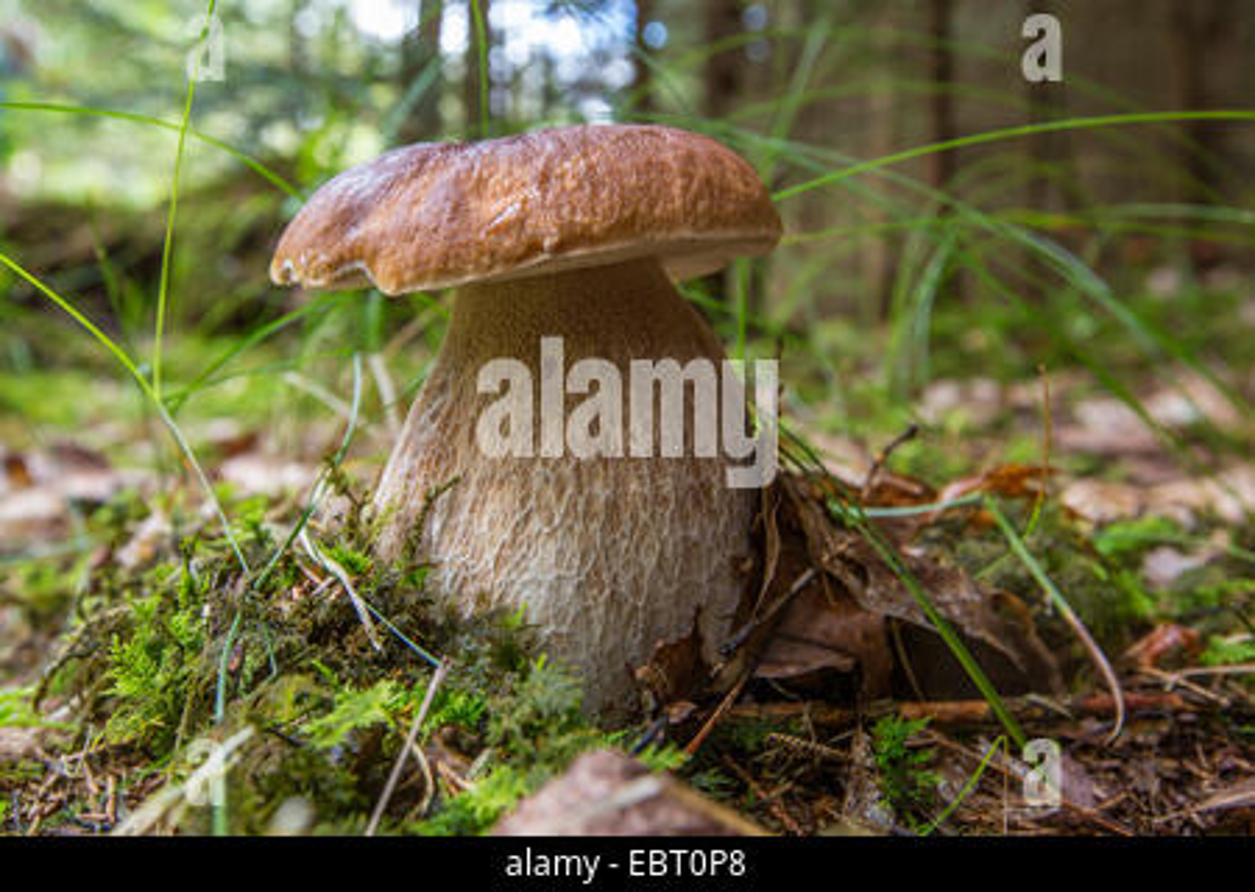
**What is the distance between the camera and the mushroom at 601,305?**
23.3 cm.

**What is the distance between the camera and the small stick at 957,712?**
22.7 cm.

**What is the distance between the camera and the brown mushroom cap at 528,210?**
18.6 cm.

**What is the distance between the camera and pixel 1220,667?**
25.3 cm.

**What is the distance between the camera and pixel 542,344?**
23.1 cm.

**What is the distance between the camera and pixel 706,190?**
19.5 cm.

